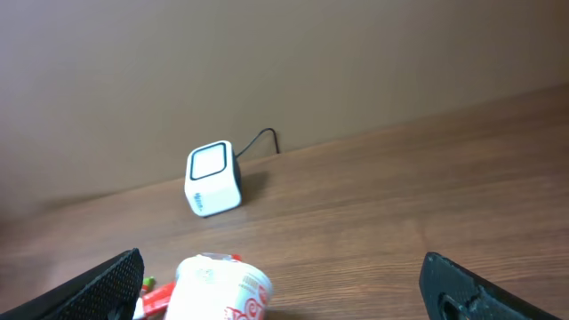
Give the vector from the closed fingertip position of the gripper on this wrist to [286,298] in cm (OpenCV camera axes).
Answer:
(0.5, 11.3, 21.1)

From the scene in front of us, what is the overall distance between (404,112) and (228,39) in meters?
0.373

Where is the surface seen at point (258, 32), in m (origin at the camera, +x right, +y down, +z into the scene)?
(-0.044, -0.235, 0.533)

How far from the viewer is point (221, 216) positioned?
492mm

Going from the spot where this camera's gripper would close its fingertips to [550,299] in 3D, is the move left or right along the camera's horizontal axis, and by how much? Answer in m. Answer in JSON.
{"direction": "right", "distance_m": 0.214}

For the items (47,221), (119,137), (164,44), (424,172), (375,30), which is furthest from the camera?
(47,221)

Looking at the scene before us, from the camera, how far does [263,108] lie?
60.4 centimetres

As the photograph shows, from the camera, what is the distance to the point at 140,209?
0.615 metres

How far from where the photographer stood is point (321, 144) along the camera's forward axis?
623 millimetres

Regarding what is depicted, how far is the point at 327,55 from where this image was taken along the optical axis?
542mm

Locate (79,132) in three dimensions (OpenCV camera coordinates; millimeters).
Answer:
(-475, -63, 672)

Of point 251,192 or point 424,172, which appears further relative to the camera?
point 251,192

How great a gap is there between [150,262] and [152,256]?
1.5 cm

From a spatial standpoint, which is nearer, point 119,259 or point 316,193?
point 119,259

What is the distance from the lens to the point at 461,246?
29.4 centimetres

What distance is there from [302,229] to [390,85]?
13.43 inches

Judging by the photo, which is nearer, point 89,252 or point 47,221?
point 89,252

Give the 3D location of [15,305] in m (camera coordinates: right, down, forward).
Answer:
(-0.417, 0.230, 0.450)

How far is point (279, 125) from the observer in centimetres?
61.9

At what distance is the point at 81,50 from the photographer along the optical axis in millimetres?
580

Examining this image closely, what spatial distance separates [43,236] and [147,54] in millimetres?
479

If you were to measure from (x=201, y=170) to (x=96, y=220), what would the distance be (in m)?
0.318

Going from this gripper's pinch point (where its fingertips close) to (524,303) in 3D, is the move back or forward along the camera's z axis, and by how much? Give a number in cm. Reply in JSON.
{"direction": "back", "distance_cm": 3.3}

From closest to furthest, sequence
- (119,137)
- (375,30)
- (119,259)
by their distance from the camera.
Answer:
1. (119,259)
2. (375,30)
3. (119,137)

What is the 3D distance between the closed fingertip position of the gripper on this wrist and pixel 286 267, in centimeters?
26.8

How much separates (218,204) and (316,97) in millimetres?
284

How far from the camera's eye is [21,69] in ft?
2.003
